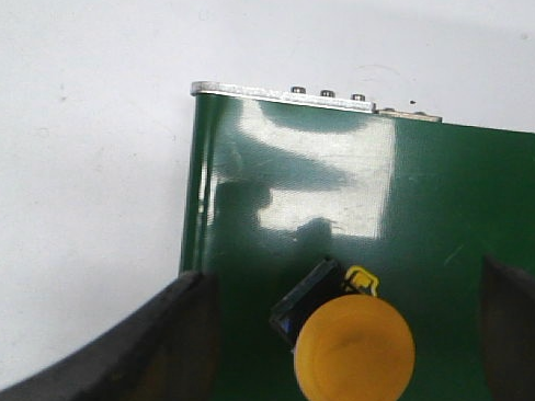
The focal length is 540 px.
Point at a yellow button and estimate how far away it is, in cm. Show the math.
Position in the image: (355, 350)
Edges: (295, 357), (414, 357)
Span in the image = 414 - 295 = 119 px
Physical span: about 3.7 cm
Distance = focal length * physical span / span in the image = 540 * 3.7 / 119 = 16.8 cm
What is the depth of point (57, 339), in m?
0.281
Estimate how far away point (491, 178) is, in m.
0.253
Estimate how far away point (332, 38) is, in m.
0.310
